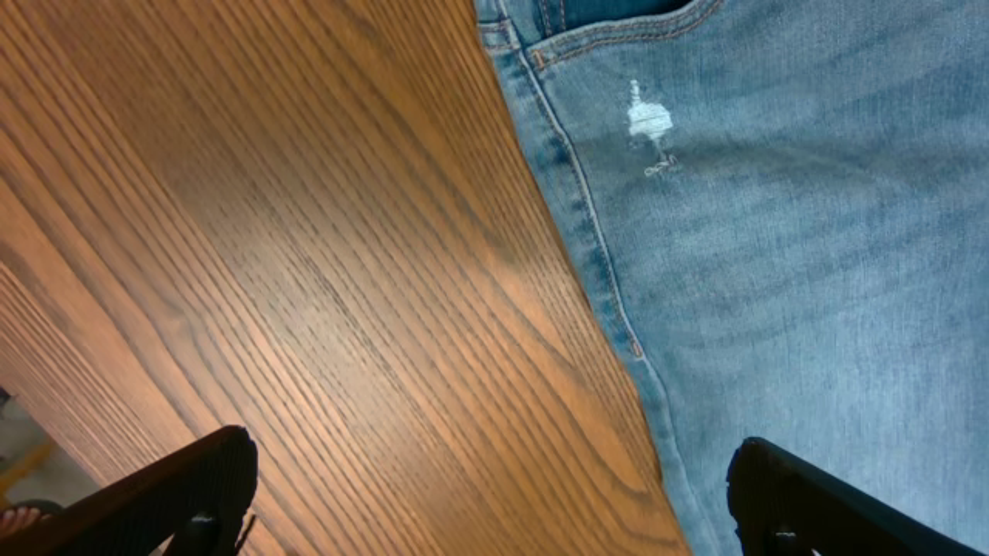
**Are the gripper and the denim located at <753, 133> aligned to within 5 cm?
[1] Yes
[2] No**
2

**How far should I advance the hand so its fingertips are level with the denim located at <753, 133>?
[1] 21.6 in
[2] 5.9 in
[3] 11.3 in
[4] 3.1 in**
2

